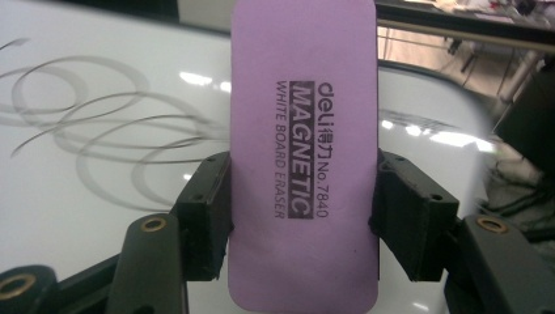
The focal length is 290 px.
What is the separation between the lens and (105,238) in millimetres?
149

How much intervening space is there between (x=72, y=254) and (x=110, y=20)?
12.8 cm

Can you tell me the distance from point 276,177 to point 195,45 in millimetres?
99

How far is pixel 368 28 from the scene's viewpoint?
3.45 inches

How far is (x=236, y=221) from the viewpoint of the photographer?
0.10 m

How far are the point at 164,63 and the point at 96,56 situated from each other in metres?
0.04

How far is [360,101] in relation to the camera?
8.9 centimetres

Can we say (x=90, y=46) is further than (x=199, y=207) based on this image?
Yes

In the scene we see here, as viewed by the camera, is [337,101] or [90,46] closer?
[337,101]

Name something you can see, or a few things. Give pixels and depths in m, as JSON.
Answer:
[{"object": "purple eraser", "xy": [301, 157], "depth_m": 0.091}]

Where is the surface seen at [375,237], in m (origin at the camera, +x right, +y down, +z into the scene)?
(0.032, 0.027, 0.093)

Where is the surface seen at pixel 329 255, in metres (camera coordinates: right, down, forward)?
(0.017, 0.033, 0.094)

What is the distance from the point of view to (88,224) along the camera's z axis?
151 mm

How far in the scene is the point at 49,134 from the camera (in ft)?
0.52

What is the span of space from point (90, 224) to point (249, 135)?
0.12m

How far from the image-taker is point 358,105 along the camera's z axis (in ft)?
0.29

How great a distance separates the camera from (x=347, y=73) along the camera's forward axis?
0.289 feet

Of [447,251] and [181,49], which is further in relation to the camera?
[181,49]
